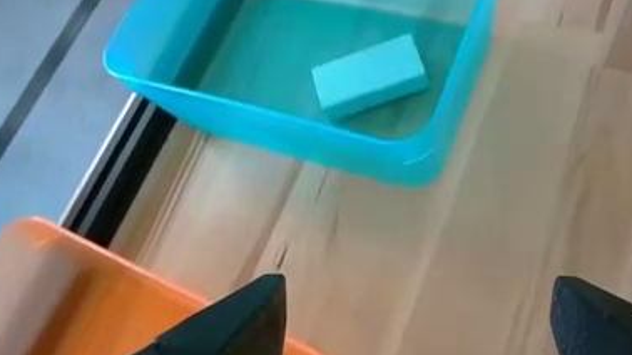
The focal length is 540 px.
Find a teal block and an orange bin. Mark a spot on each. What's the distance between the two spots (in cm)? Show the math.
Teal block: pixel (368, 74), depth ≈ 30.2 cm
Orange bin: pixel (61, 320), depth ≈ 30.1 cm
Gap across the image ≈ 22.0 cm
Depth gap = 30.2 - 30.1 = 0.1 cm
Straight-line distance = sqrt(gap across the image^2 + depth gap^2) = sqrt(22.0^2 + 0.1^2) = 22.0 cm
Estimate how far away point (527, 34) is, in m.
0.310
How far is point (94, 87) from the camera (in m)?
1.636
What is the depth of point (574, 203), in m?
0.269
